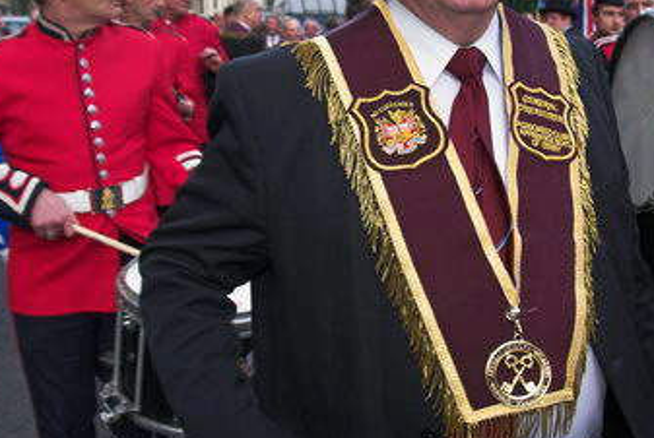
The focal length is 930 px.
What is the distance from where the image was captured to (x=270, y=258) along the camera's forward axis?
1.71 m

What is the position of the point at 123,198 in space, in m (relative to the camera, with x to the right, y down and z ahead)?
(-0.69, -0.07, 3.23)

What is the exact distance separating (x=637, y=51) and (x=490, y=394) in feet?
8.61

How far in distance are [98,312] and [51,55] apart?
2.87 ft

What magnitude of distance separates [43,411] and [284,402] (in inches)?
64.9

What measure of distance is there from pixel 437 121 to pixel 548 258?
0.33 meters

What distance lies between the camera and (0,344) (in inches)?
227

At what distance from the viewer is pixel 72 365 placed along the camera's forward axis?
317cm

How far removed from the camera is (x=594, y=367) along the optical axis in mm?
1822

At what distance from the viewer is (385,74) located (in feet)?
5.78

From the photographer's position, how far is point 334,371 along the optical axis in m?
1.66

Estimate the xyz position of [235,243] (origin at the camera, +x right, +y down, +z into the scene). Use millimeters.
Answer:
(-160, 42, 1674)

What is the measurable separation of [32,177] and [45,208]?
125 mm

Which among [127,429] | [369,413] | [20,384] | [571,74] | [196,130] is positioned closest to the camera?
[369,413]

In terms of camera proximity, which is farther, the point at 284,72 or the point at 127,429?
the point at 127,429

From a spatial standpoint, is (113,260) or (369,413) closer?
(369,413)

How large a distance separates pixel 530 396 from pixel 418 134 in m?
0.51

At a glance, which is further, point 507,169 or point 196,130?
point 196,130

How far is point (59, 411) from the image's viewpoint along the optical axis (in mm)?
3126

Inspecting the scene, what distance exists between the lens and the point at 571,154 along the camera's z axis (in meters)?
1.81

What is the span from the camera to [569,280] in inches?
68.7

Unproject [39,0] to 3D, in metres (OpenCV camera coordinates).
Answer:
(-0.97, -0.74, 3.23)

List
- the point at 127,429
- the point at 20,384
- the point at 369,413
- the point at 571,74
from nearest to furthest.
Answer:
the point at 369,413 < the point at 571,74 < the point at 127,429 < the point at 20,384
